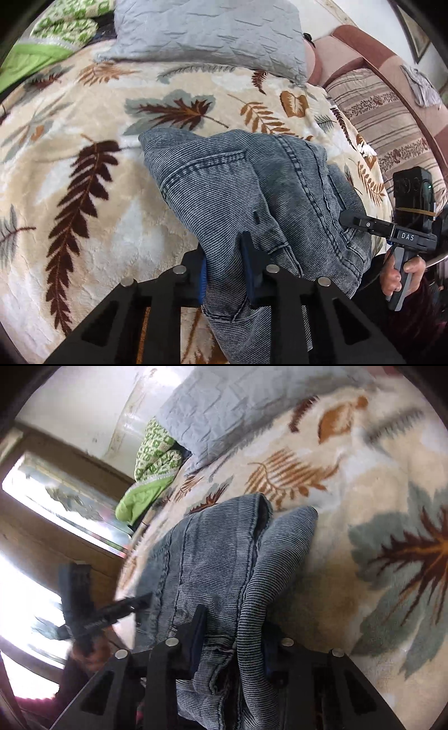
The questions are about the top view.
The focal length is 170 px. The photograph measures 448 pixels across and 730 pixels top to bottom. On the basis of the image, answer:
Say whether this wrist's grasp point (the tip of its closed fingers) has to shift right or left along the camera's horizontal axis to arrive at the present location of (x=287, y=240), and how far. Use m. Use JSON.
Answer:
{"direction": "right", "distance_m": 0.054}

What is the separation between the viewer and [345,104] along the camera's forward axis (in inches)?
21.44

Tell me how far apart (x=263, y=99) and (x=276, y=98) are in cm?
6.1

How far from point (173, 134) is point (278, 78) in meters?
0.499

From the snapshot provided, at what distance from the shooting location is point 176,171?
0.122 m

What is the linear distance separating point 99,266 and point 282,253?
151mm

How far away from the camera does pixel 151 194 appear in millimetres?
156

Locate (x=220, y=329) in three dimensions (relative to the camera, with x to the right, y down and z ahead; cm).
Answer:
(-0.2, 9.7, 9.3)

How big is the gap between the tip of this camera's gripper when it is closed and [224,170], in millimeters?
52

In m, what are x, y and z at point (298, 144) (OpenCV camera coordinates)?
(0.088, -0.056, 0.180)

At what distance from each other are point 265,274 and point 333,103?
0.800 m

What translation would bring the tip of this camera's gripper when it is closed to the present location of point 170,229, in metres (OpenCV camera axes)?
(-0.047, -0.001, 0.017)

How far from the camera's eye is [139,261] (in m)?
0.124

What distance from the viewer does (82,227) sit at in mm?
114

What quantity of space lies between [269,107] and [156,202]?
31.2 centimetres

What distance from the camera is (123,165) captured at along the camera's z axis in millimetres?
158

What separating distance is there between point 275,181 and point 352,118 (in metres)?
0.688

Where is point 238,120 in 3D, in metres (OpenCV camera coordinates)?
(0.025, -0.118, 0.264)

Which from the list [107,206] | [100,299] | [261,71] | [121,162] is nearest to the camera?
[100,299]

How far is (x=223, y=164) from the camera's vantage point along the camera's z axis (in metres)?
0.136

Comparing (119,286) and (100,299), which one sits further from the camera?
(100,299)

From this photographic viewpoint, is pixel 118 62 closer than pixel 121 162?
No

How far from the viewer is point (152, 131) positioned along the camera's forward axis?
0.155 meters

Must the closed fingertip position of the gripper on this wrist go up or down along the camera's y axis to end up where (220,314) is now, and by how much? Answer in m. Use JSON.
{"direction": "down", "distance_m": 0.048}

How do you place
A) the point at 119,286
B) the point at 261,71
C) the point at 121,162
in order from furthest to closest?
the point at 261,71
the point at 121,162
the point at 119,286

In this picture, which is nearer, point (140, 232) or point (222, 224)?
point (222, 224)

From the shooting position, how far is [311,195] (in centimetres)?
15.6
